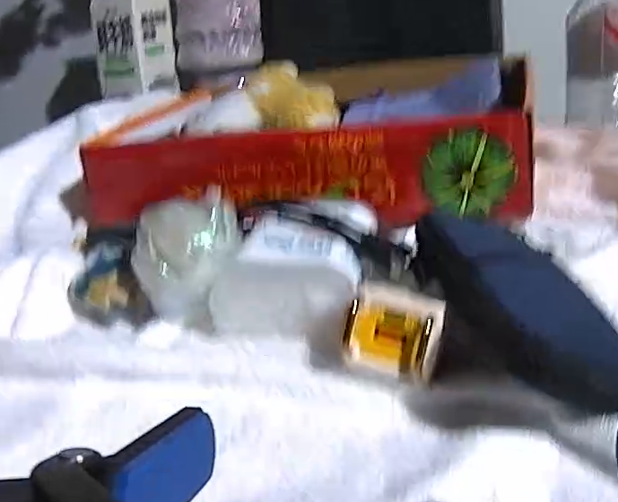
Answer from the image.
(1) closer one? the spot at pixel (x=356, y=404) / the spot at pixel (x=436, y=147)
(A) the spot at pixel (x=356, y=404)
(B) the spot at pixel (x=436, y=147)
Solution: A
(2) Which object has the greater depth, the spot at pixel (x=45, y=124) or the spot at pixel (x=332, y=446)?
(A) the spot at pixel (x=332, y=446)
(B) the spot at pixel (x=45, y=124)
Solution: B
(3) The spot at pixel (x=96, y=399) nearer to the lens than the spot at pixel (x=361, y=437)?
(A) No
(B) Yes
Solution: A
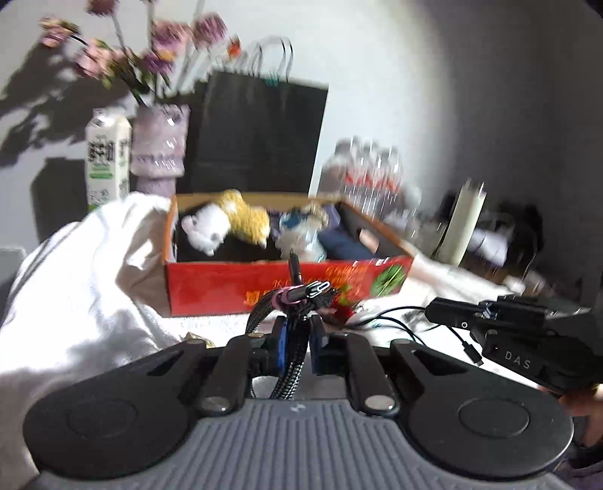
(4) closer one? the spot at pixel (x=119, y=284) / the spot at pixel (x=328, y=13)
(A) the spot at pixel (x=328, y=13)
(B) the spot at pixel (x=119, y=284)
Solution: B
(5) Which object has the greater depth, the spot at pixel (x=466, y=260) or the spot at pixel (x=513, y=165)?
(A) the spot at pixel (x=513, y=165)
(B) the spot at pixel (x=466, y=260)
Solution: A
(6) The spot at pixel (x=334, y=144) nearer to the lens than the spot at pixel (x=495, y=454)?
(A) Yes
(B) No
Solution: B
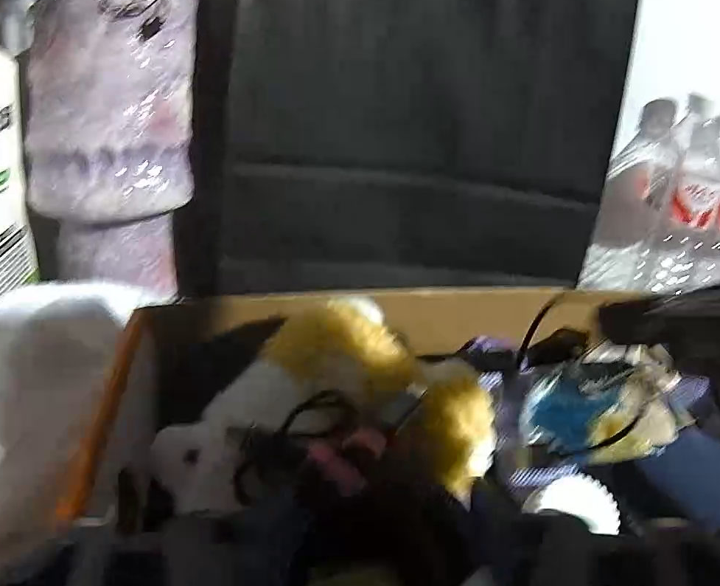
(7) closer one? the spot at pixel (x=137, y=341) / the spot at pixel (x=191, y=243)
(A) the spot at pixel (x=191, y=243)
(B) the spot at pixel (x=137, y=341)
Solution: B
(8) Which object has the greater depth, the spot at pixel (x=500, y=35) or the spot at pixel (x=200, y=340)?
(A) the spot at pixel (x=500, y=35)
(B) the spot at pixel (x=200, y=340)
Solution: A
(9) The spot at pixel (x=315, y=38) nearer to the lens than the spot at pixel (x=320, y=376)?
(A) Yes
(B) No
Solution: B
